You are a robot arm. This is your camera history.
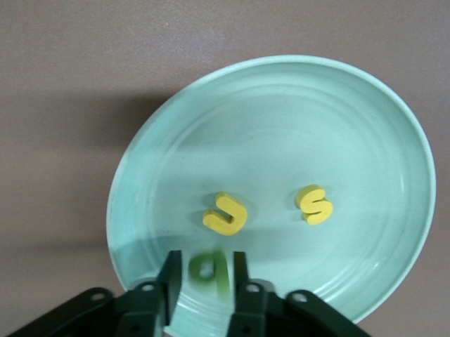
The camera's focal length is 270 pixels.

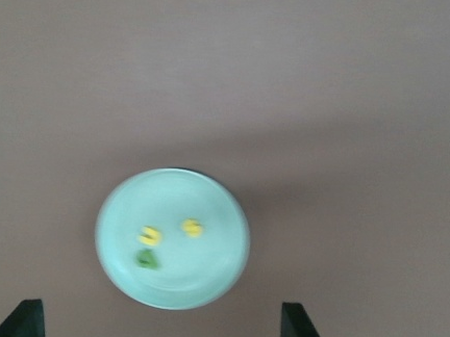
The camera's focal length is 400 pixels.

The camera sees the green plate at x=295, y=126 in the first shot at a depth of 16.6 centimetres.
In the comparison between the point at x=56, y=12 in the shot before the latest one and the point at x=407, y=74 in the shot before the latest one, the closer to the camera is the point at x=56, y=12 in the shot before the latest one.
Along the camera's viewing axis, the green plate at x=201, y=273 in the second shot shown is 56.6 centimetres out.
